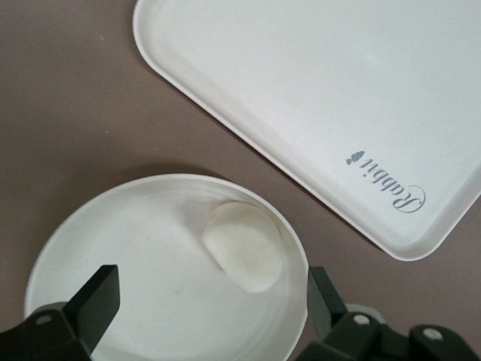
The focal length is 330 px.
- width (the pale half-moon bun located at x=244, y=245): 64 mm
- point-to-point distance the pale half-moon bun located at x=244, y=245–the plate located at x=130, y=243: 84 mm
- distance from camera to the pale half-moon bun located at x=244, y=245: 217 mm
